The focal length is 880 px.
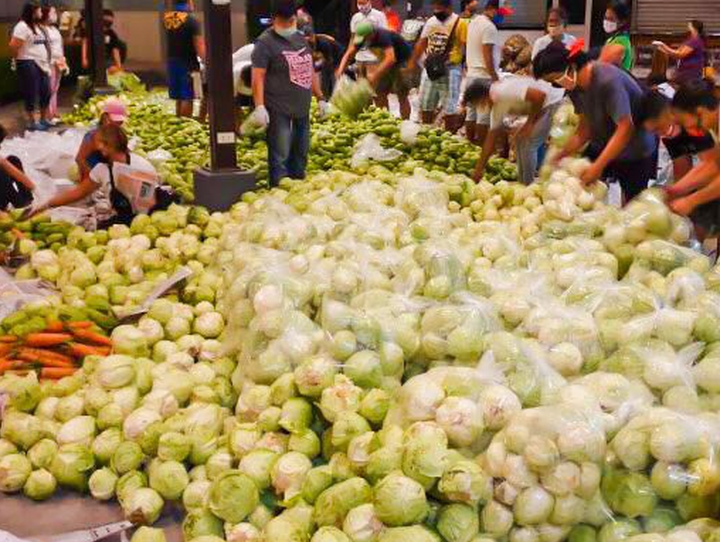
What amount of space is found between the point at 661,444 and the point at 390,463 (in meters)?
0.80

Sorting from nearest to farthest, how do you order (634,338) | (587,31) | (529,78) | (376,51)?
(634,338) < (529,78) < (376,51) < (587,31)

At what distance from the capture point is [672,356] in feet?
10.1

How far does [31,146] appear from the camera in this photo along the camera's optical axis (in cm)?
887

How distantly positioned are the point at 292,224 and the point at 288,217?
22 cm

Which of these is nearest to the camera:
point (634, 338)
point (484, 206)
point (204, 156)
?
point (634, 338)

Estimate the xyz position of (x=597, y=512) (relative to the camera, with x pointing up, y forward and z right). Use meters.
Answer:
(-0.72, 2.63, 0.71)

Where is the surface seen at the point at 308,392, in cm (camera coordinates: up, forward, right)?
(-43, 316, -18)

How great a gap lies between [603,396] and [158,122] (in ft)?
28.6

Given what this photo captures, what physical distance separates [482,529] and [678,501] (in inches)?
23.7

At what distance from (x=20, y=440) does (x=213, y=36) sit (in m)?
4.13

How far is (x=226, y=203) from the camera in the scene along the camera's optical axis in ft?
23.4

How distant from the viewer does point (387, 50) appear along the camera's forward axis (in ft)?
34.0

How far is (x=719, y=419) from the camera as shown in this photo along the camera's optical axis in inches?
105

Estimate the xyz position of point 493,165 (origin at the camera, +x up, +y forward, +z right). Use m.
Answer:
(0.98, 8.07, 1.24)

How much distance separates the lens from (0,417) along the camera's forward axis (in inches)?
157

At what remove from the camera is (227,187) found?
23.2ft

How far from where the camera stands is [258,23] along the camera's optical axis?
972 inches

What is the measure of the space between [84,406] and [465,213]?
2540 mm

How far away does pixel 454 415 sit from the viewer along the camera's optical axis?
2707 mm

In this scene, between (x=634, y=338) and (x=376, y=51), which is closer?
(x=634, y=338)

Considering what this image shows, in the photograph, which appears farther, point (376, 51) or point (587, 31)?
point (587, 31)

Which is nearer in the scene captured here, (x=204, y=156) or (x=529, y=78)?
(x=529, y=78)
